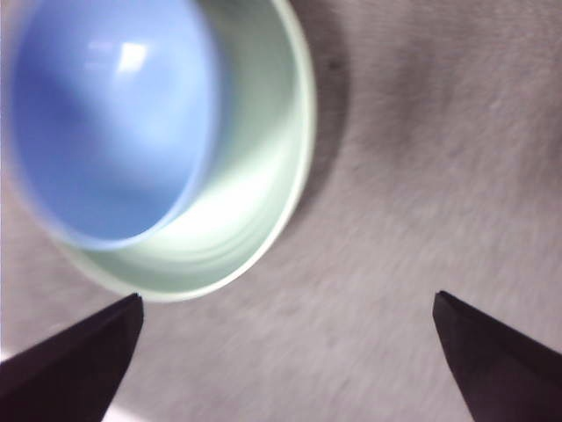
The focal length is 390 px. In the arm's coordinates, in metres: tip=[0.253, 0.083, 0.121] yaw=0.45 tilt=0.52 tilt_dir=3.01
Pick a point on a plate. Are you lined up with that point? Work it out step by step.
Plate: at (264, 176)
Where the gripper would land: (365, 252)
Error right in the image ≈ -0.056 m
Error up in the image ≈ 0.039 m
Image right, in the arm's axes = (cos(yaw), sin(yaw)) = (cos(0.45), sin(0.45)) = (0.900, 0.435)
Image up, in the arm's axes = (-sin(yaw), cos(yaw)) = (-0.435, 0.900)
Move = error right × image right + error up × image up = -0.056 × (0.900, 0.435) + 0.039 × (-0.435, 0.900) = (-0.067, 0.011) m
Goal = tip + move = (0.253, 0.083) + (-0.067, 0.011) = (0.186, 0.094) m
Length of the move = √((-0.067)² + 0.011²) = 0.068 m
Lined up (within 0.02 m)? 0.068 ≥ 0.02, so no
